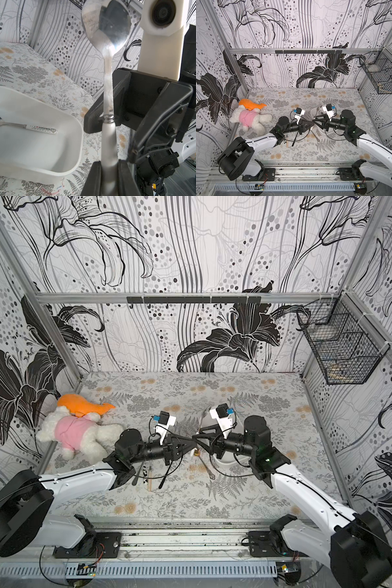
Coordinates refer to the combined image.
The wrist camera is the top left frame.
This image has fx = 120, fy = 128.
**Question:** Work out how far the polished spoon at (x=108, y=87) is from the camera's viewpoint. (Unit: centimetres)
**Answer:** 8.9 cm

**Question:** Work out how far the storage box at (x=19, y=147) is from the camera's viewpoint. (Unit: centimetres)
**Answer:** 28.3 cm

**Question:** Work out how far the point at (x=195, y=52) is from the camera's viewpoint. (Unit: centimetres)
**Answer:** 15.5 cm

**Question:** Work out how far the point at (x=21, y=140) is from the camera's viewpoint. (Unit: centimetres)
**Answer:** 29.6 cm

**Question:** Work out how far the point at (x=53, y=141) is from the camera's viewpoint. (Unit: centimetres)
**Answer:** 33.9 cm

